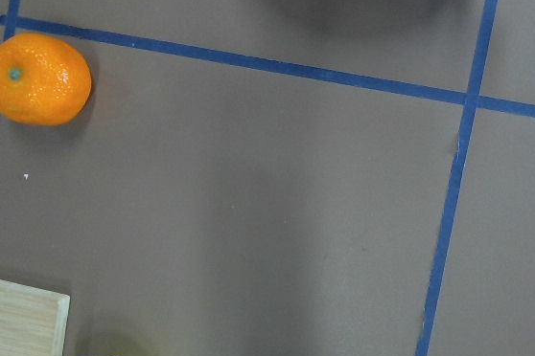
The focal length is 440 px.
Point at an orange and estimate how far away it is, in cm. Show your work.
Position in the image: (45, 77)
Edges: (45, 35), (45, 124)
Apparent size = 124 - 35 = 89 px
Physical size ≈ 7.0 cm
Distance = focal length * physical size / apparent size = 440 * 7.0 / 89 = 34.6 cm
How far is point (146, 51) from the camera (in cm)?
37.9
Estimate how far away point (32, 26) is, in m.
0.385
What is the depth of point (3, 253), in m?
0.391
